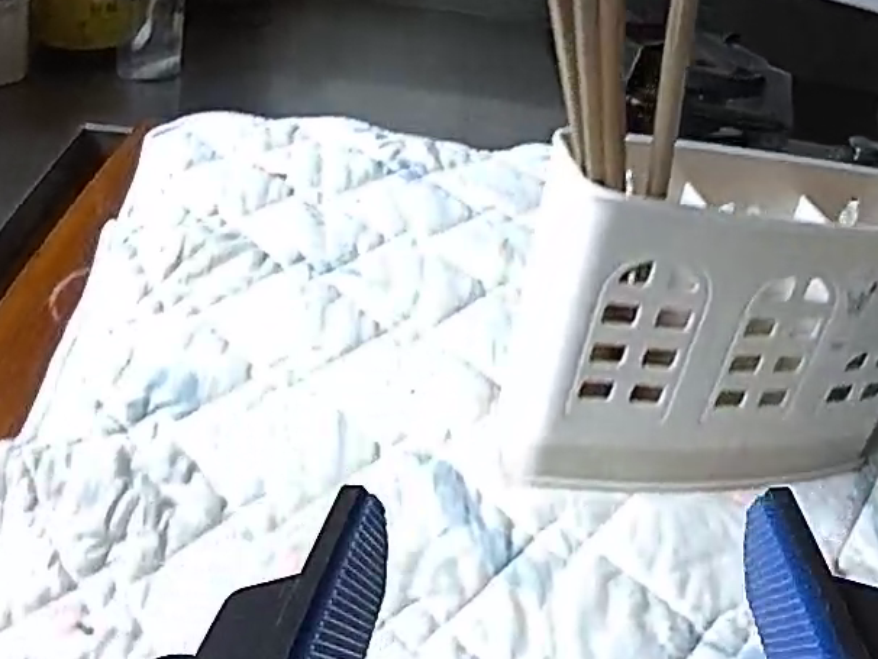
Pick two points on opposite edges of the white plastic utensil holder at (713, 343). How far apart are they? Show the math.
Real size ≈ 16.1 cm
Edges: (707, 488), (736, 149)
Size in the image = √((736 − 707)² + (488 − 149)²) = 340 px
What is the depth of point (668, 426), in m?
0.40
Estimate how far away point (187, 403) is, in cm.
39.0
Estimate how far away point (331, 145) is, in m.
0.66
